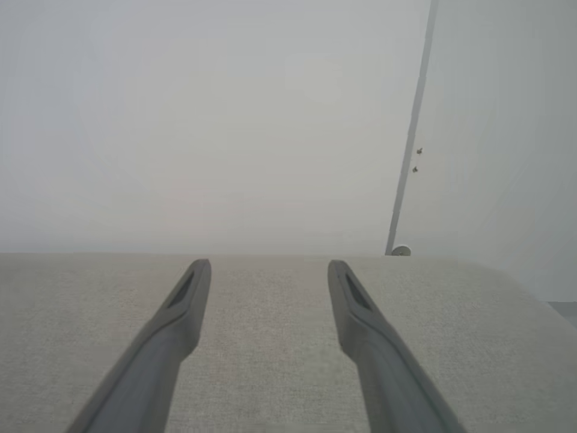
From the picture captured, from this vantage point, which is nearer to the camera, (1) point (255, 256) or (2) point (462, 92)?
(1) point (255, 256)

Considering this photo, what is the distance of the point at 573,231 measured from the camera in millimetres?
706

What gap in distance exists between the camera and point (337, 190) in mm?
586

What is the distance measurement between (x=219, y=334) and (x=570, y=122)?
0.768 meters

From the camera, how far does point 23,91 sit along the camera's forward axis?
0.478 m

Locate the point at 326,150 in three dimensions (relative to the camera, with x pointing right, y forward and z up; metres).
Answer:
(0.068, 0.556, 0.120)

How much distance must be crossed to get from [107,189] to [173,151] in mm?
158

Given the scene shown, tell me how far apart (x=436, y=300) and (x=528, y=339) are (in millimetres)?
90

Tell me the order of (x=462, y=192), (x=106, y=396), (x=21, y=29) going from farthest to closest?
(x=462, y=192) > (x=21, y=29) > (x=106, y=396)

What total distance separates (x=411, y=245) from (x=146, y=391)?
2.376ft

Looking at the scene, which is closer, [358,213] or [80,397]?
[80,397]

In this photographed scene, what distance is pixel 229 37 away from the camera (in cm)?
47.1

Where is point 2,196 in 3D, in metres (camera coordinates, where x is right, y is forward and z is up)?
(-0.585, 0.559, 0.041)

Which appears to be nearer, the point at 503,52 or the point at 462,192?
the point at 503,52

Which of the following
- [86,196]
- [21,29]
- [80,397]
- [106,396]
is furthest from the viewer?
[86,196]

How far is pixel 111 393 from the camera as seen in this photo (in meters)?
0.058

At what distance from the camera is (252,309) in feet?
1.087

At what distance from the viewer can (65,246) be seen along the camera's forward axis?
0.606 m

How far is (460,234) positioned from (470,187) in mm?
110

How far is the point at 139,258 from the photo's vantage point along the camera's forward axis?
43.6cm

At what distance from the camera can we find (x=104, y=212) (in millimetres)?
581

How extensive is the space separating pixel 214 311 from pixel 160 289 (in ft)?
0.275

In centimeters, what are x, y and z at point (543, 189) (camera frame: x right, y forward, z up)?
(54.2, 66.8, 5.7)
